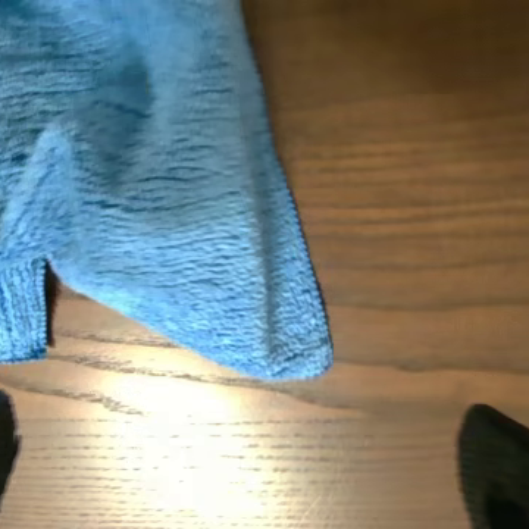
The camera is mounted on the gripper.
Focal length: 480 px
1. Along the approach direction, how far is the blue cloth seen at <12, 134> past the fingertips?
4.7 in.
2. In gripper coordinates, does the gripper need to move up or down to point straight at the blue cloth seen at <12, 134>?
Up.
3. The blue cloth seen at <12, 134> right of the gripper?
No.
